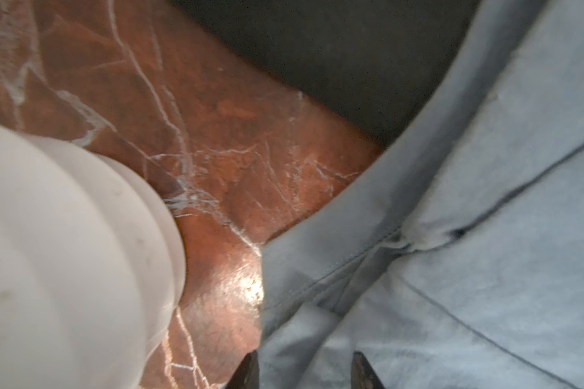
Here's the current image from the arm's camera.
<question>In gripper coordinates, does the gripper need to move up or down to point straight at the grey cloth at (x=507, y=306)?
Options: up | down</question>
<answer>up</answer>
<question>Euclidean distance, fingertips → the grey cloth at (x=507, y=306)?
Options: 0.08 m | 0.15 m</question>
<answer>0.08 m</answer>
